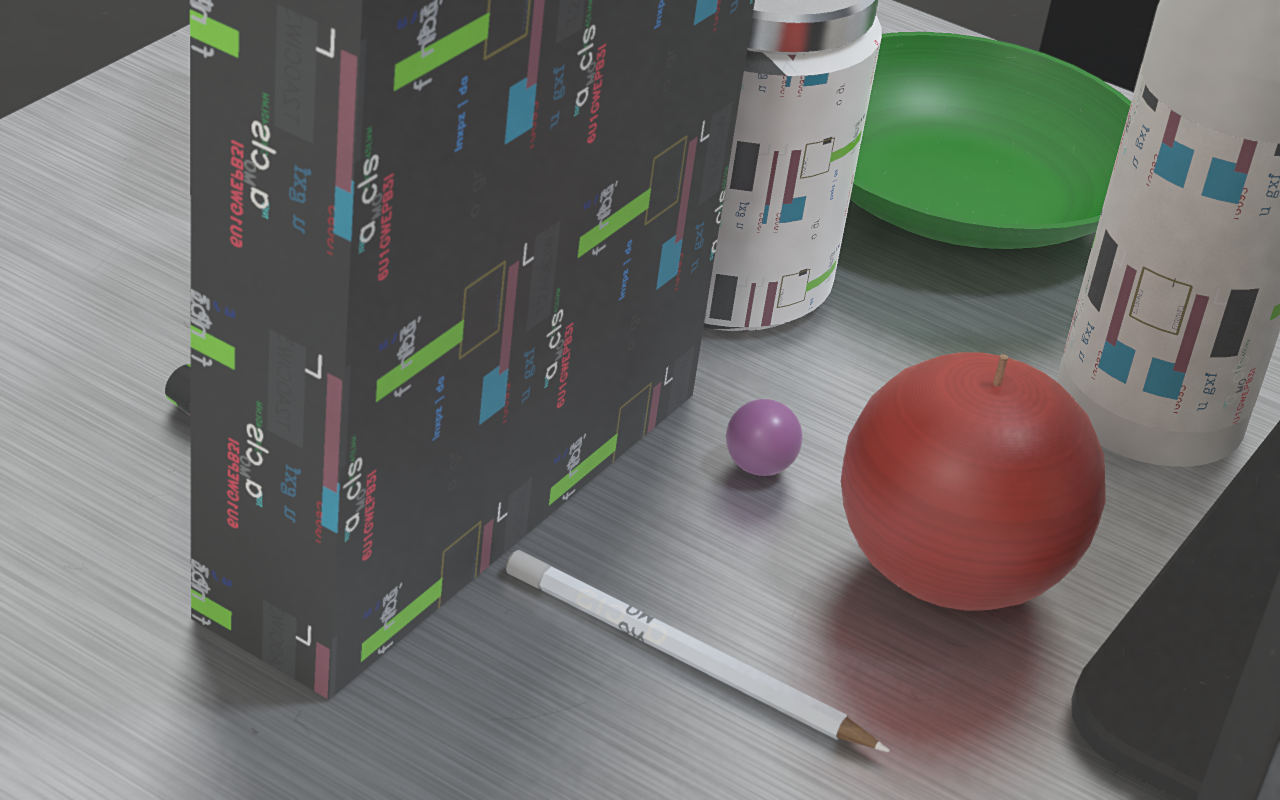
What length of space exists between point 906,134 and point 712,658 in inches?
13.51

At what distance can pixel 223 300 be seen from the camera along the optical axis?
61.9cm

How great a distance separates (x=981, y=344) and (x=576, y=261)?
0.222 metres

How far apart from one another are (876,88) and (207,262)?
42.8cm

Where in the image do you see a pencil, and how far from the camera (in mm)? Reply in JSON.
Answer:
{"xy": [689, 650], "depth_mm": 700}

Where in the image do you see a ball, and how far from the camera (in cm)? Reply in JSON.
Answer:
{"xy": [764, 437], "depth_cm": 76.6}

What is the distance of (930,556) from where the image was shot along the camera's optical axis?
70.1 centimetres

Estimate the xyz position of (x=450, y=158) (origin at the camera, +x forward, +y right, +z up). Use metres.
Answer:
(0.606, -0.049, 0.062)

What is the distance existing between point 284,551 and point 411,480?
41 mm

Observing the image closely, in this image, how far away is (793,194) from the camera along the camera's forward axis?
0.811 metres

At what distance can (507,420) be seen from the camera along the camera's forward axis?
2.289 ft

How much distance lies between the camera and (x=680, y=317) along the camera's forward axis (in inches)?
30.55

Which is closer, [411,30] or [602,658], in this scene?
[411,30]

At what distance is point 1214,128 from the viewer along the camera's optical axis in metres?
0.738

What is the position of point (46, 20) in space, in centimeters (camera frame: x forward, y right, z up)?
(237.5, -60.1, 38.4)

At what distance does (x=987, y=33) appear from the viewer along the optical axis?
2.589 metres

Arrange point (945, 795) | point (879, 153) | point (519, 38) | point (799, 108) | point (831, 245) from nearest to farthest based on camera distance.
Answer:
1. point (519, 38)
2. point (945, 795)
3. point (799, 108)
4. point (831, 245)
5. point (879, 153)

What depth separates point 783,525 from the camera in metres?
0.763

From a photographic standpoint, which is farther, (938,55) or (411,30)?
(938,55)
